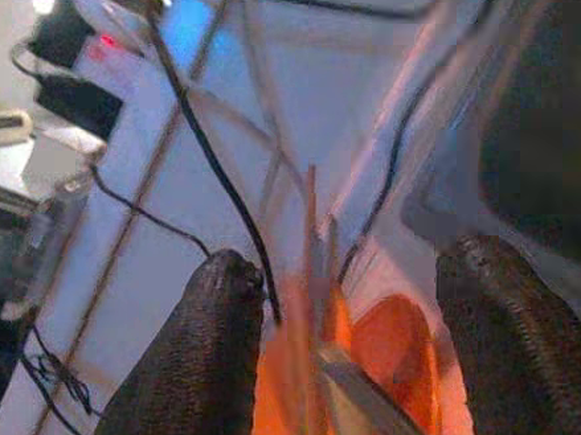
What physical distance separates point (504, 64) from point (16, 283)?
40.4 cm

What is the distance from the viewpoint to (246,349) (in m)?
0.085

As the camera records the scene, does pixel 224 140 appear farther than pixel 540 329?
Yes

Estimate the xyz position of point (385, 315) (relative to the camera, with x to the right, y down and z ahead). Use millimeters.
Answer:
(61, 63, 336)

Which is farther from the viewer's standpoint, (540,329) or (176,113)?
(176,113)

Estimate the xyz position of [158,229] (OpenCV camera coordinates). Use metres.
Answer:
(-0.114, 0.011, 0.467)

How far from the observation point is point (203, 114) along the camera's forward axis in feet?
1.466

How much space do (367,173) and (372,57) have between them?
100mm

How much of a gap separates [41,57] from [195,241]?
0.217m

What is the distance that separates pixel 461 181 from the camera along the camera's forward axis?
36.4 cm

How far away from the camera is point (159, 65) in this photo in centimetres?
42.2

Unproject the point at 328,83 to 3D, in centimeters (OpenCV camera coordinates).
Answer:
(3.3, -11.3, 45.7)

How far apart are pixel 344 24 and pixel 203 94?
0.131 m

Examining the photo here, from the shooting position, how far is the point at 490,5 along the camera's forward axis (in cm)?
43.1

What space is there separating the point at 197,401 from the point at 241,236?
40.6cm

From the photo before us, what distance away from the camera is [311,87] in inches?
17.95

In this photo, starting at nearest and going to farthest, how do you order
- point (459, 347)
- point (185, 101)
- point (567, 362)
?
point (567, 362) < point (459, 347) < point (185, 101)

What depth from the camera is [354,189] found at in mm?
477

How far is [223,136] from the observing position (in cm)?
45.3

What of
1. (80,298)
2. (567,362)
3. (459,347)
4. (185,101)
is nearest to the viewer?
(567,362)

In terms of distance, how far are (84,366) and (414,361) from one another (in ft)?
1.122

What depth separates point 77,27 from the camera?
18.55 inches

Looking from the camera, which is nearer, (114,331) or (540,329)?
(540,329)
